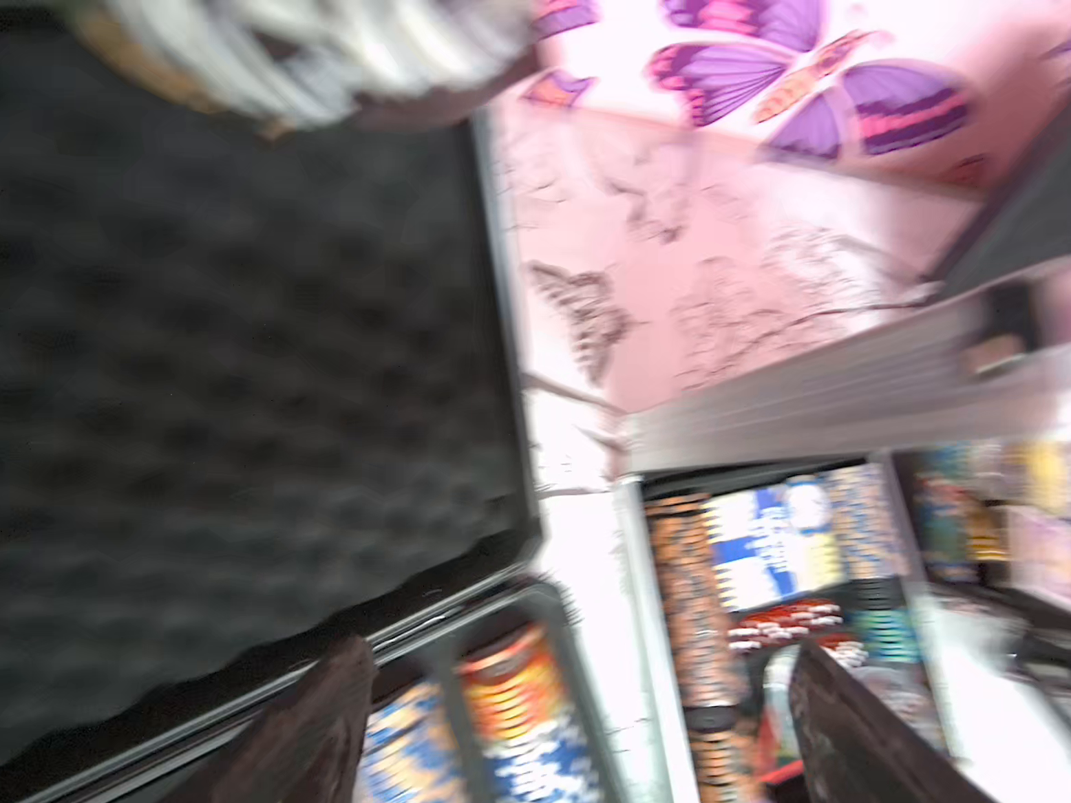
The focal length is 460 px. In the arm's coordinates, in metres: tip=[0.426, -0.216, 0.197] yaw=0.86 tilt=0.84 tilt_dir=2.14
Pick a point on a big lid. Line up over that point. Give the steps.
Big lid: pixel (195, 358)
Going straight down, the gripper lands at: (498, 612)
Gap right in the image ≈ -0.109 m
Gap up in the image ≈ 0.078 m
Image right, in the arm's axes = (cos(yaw), sin(yaw)) = (cos(0.86), sin(0.86)) = (0.652, 0.758)
Image up, in the arm's axes = (-sin(yaw), cos(yaw)) = (-0.758, 0.652)
Move = gap right × image right + gap up × image up = -0.109 × (0.652, 0.758) + 0.078 × (-0.758, 0.652) = (-0.130, -0.032) m
Goal = tip + move = (0.426, -0.216) + (-0.130, -0.032) = (0.296, -0.248) m
Length of the move = √((-0.130)² + (-0.032)²) = 0.134 m
Lined up already (within 0.02 m)? 0.134 ≥ 0.02, so no
